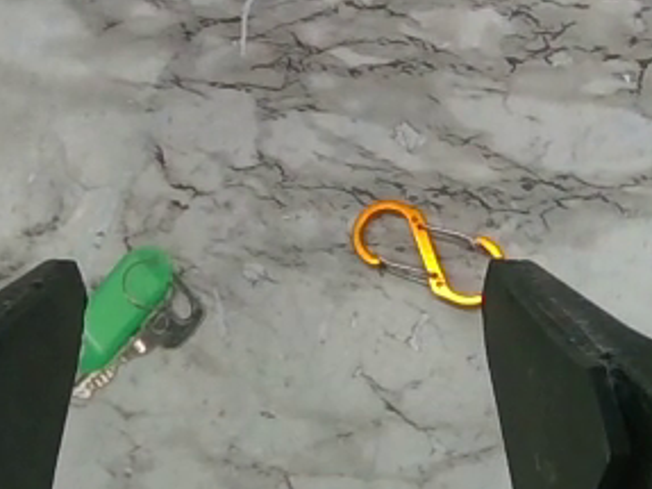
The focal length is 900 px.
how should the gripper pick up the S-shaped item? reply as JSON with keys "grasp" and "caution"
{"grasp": "center the jaws over it and close across the solid middle bar", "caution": "avoid pushing on the thin wire gates"}
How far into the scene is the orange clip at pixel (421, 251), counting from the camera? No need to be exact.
28cm.
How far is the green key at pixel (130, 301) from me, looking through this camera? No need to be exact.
30cm.
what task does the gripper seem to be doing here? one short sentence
It seems to be getting ready to pick up a small item from a marbled surface.
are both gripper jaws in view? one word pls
Yes
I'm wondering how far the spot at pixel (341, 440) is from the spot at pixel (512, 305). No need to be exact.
15cm.
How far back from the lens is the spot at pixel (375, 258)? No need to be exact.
29cm.
